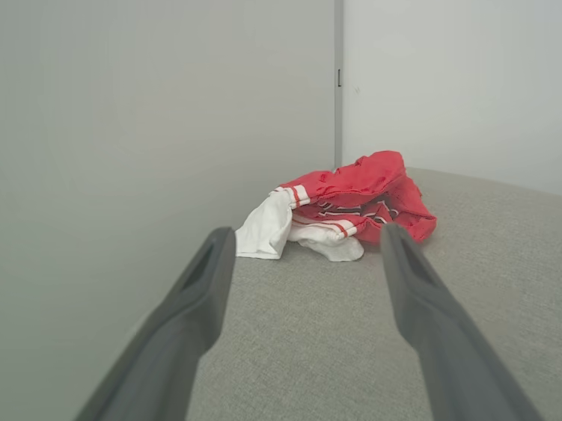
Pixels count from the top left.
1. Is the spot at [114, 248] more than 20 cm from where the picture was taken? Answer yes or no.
Yes
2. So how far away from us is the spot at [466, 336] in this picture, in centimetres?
6 cm
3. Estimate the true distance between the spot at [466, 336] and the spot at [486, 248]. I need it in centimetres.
33 cm
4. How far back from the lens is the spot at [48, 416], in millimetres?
504 mm
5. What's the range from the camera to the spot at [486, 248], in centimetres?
34 cm
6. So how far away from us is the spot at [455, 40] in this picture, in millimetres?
626 mm
